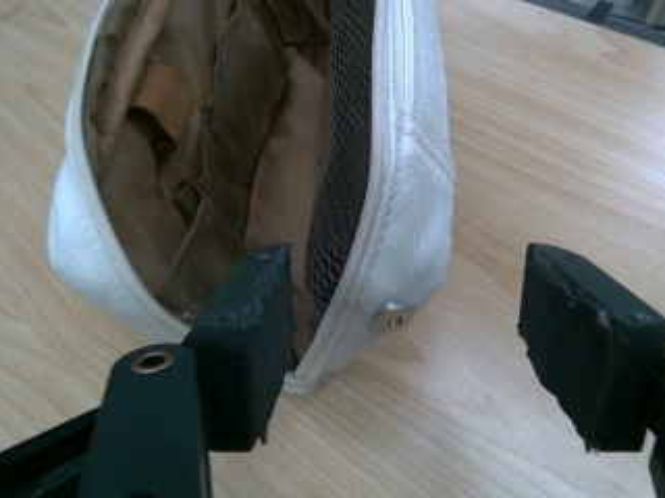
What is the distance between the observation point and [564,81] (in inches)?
9.94

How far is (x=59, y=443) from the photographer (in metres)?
0.06

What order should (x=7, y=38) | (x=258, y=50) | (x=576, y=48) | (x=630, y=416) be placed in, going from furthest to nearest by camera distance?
(x=7, y=38), (x=576, y=48), (x=258, y=50), (x=630, y=416)

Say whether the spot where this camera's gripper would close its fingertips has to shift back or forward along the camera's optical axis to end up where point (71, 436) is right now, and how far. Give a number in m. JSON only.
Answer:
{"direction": "back", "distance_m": 0.047}

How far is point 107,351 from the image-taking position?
20.6 centimetres

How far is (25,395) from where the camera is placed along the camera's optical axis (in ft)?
0.66

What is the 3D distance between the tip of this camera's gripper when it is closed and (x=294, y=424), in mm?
98

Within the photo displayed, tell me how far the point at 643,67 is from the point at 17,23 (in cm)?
43.0

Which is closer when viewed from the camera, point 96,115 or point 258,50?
point 96,115

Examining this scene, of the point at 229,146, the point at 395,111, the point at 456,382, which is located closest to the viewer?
the point at 395,111

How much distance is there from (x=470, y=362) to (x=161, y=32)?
16.9 cm

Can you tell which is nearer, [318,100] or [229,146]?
[229,146]

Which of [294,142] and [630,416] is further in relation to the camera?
[294,142]

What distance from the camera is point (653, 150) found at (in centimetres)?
22.0

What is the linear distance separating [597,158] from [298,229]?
0.518 ft

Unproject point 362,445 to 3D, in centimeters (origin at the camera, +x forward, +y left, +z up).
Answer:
(17.1, -1.2, -7.5)

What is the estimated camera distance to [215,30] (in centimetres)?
20.6

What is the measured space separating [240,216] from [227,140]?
0.117ft

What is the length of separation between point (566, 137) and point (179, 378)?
235 millimetres

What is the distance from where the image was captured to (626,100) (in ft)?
0.78

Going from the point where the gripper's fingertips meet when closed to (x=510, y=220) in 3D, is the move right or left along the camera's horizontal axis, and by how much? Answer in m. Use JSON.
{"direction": "right", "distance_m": 0.067}

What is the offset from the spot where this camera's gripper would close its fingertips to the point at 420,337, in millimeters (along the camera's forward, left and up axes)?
(77, -19, -31)

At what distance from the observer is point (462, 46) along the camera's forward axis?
0.28 metres

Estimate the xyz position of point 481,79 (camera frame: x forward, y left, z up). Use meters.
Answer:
(0.262, -0.089, 0.101)

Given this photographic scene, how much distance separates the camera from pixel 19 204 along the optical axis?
259mm

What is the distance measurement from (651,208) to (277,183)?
0.19m

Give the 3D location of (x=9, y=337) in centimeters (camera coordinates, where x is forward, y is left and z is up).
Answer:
(21.7, 14.6, -4.0)
